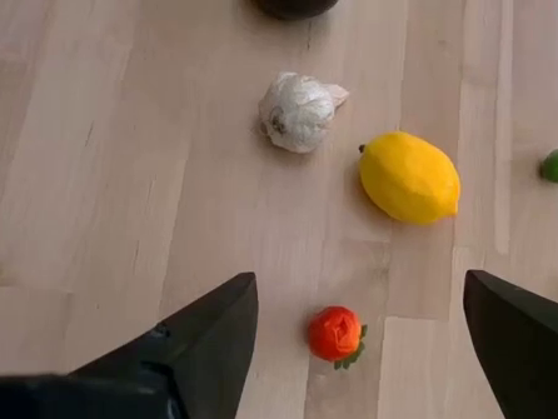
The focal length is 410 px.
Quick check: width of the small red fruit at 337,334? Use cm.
3.1 centimetres
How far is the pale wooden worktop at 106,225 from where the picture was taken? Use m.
0.237 metres
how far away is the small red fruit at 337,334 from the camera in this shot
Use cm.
22.8 centimetres
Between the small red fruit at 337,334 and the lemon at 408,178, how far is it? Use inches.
3.9 inches
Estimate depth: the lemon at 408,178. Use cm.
24.1 centimetres
